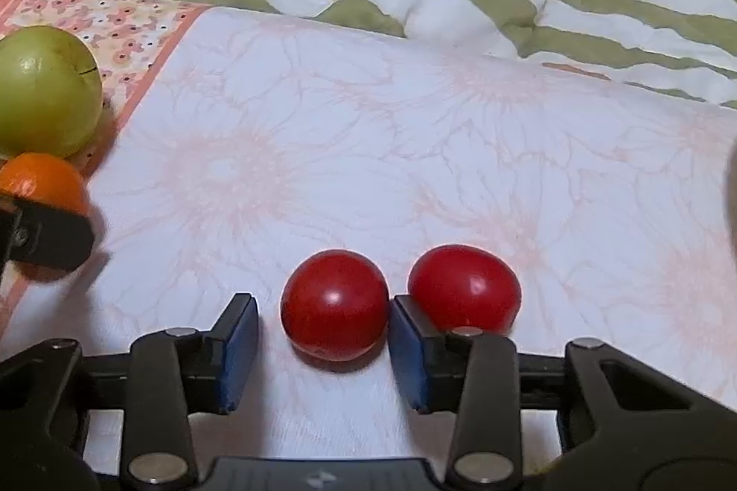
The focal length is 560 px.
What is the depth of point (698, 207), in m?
0.193
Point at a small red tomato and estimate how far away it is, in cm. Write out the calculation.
Pixel: (338, 297)
Endpoints: (334, 249), (334, 361)
Span in the image = 361 - 249 = 112 px
Real span ~ 3.2 cm
Distance from the camera = focal length * real span / span in the image = 560 * 3.2 / 112 = 16.0 cm
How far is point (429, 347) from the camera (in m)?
0.102
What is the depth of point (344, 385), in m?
0.154
